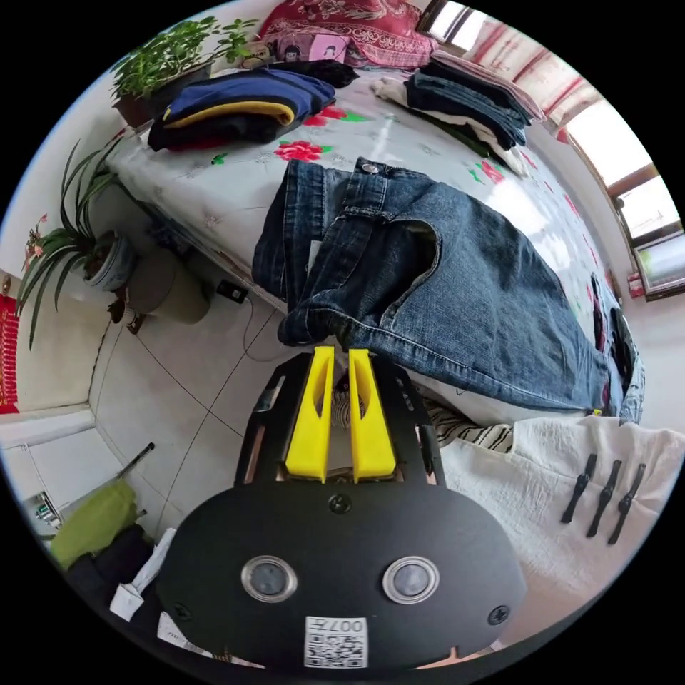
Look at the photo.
Pixel (191, 390) sits 954 millimeters from the camera.
The tiled floor at (185, 399) sits 943 millimeters from the camera.
Pixel (242, 227) sits 225 millimeters from the camera.
Pixel (244, 225) sits 224 millimeters from the camera.
Pixel (485, 195) sits 314 millimeters from the camera.
Pixel (205, 361) sits 978 millimeters from the camera.
In camera coordinates, pixel (297, 446) has a depth of 67 millimeters.
